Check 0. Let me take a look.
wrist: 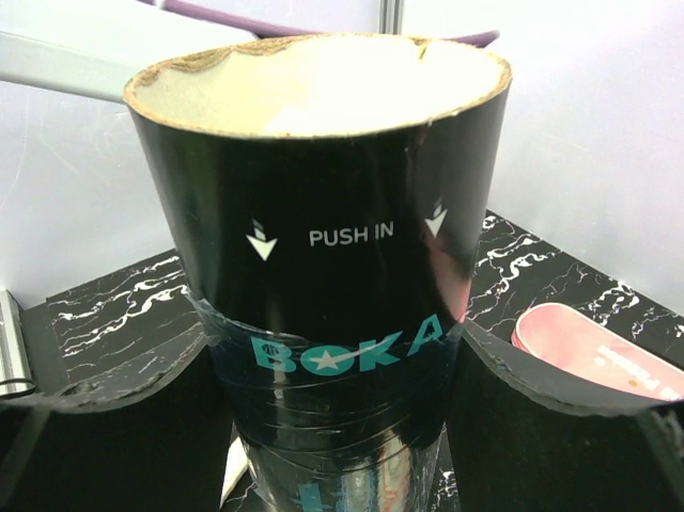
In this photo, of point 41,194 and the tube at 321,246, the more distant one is point 41,194.
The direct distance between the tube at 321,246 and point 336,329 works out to 1.8 centimetres.
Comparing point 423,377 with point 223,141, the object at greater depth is point 423,377.
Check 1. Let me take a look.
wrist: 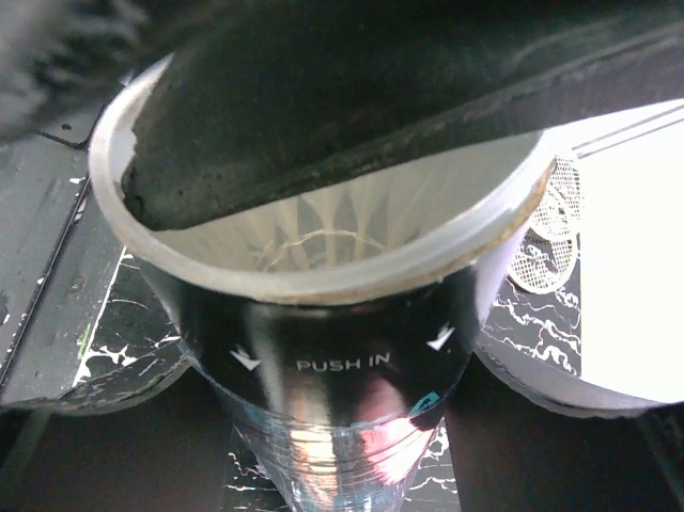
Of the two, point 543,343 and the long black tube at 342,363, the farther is point 543,343.
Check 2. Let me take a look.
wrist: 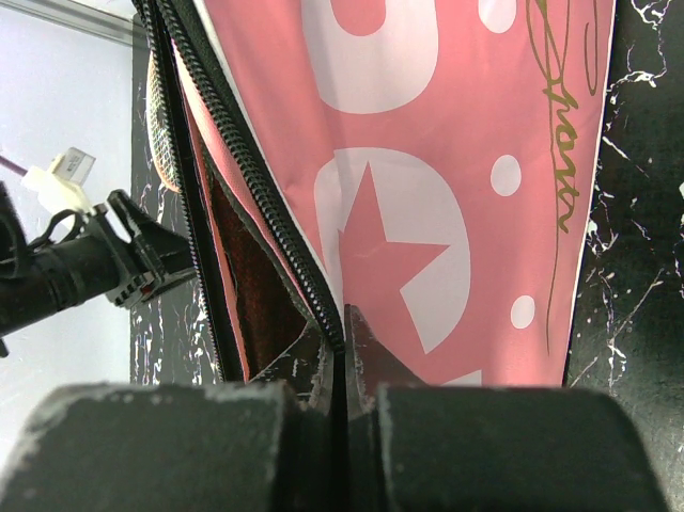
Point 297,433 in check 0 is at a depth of 9.8 centimetres.
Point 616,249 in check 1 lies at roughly 71.1 centimetres from the camera.
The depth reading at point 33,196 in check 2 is 60.7 centimetres.
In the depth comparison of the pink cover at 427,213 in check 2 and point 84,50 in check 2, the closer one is the pink cover at 427,213 in check 2.
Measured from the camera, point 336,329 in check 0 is 8.0 centimetres away.
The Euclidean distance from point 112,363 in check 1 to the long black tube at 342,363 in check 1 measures 31.4 centimetres.
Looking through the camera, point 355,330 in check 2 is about 11.5 centimetres away.
